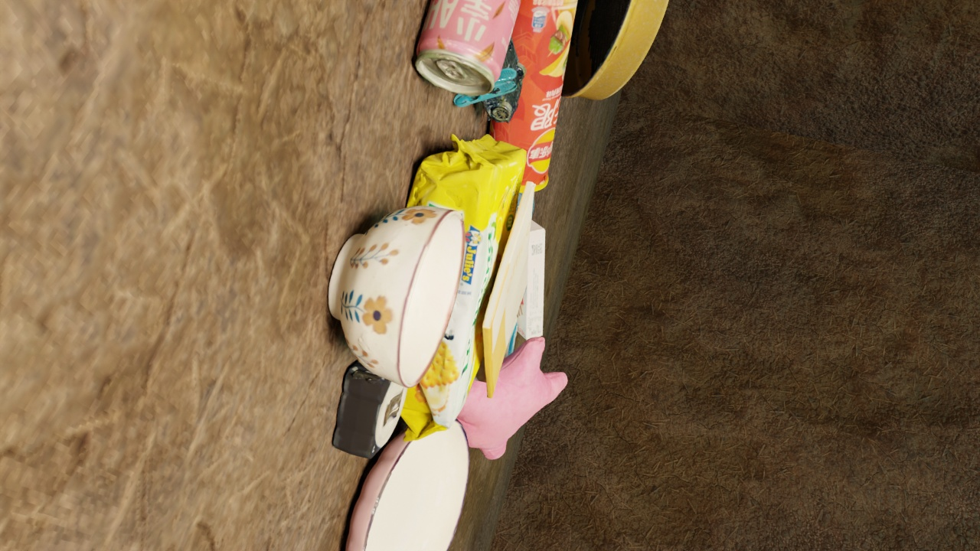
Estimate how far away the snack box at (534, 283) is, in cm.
91.6
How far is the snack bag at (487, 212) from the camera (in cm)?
59.5
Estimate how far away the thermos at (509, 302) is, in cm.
76.9
